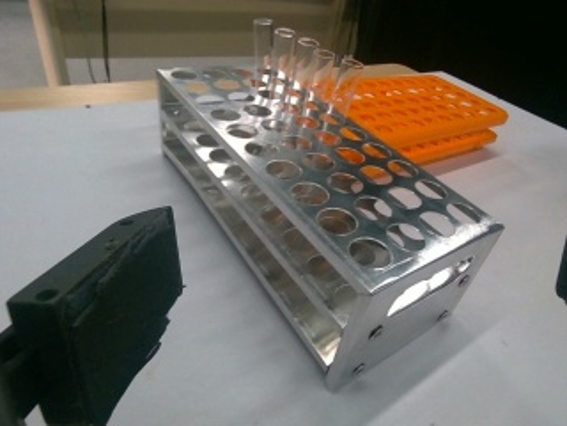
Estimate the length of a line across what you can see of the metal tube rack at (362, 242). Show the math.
True size ~ 21.3 cm
Edge pixels: (258, 82), (430, 328)
Apparent size = sqrt((430 - 258)**2 + (328 - 82)**2) = 300 px
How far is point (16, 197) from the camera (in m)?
0.26
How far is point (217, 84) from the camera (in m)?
0.28
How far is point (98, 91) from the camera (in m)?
0.44
